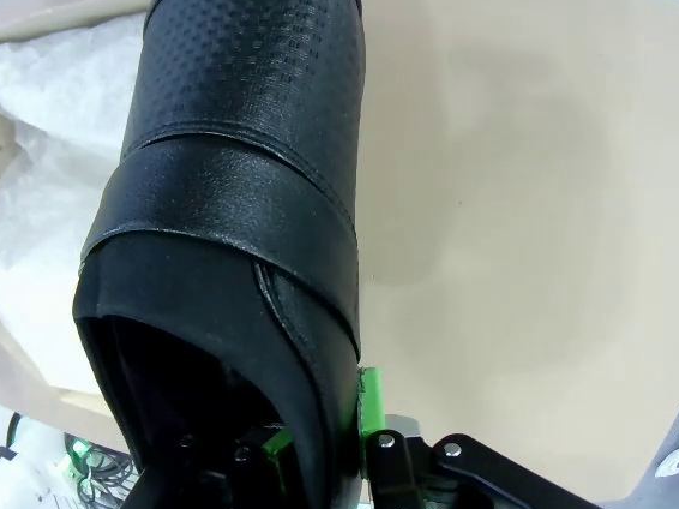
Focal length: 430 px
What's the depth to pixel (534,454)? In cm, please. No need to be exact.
43

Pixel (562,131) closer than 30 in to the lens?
Yes.

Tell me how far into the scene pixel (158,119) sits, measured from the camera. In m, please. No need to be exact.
0.10

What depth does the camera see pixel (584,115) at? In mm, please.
311

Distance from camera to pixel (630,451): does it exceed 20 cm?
Yes.

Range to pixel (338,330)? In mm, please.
98

